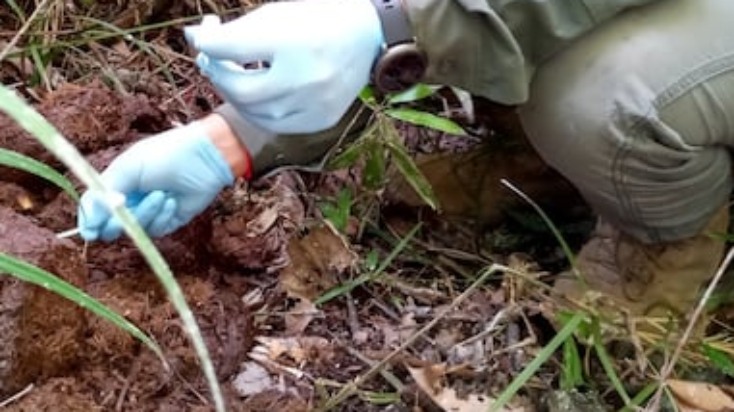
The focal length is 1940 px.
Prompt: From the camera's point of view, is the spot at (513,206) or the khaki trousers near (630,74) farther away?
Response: the spot at (513,206)

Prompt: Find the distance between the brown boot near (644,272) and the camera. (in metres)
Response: 1.94 metres

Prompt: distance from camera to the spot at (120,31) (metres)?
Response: 2.30 metres

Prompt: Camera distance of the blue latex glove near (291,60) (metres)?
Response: 1.84 metres

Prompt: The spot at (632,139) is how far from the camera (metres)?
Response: 1.83 metres

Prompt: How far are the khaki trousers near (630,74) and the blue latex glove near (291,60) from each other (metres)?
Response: 0.32 metres

